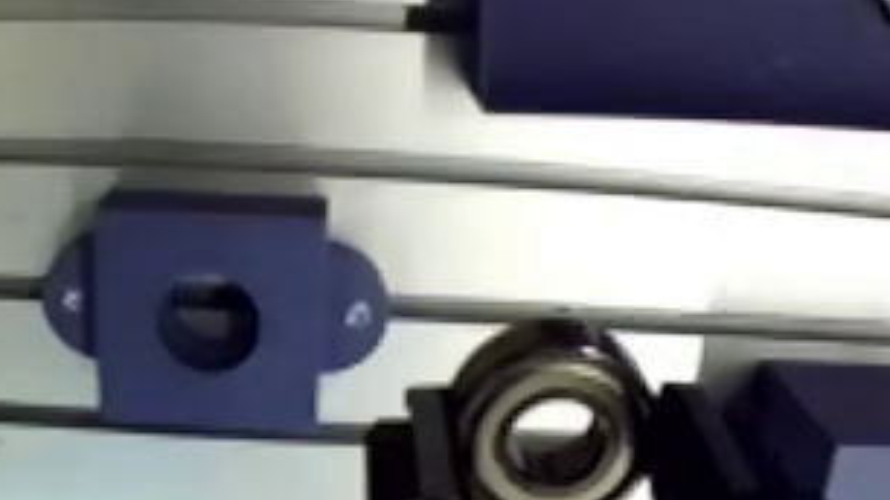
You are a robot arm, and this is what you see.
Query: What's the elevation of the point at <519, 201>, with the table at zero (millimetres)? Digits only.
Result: 0
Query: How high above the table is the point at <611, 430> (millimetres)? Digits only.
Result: 207
